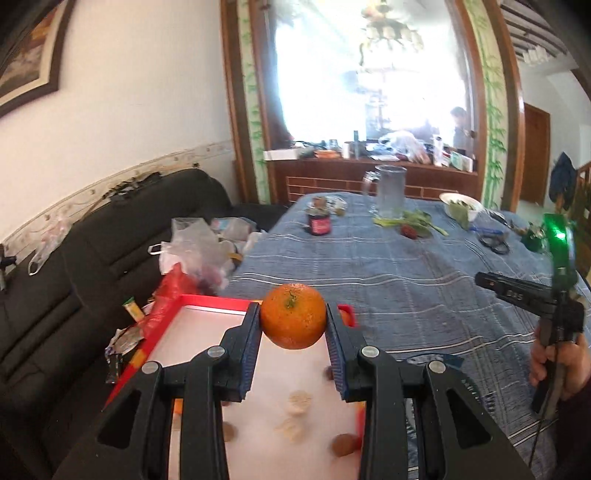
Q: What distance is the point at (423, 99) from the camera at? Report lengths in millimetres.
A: 885 millimeters
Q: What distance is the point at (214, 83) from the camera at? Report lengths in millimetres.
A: 1322 millimeters
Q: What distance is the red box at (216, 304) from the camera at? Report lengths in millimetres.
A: 326 millimeters
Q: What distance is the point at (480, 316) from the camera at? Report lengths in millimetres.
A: 261 millimeters
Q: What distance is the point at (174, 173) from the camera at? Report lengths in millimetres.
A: 1152 millimeters
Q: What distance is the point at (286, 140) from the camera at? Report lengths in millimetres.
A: 1395 millimeters
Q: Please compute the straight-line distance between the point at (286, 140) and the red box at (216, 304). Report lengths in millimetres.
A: 1342 millimeters
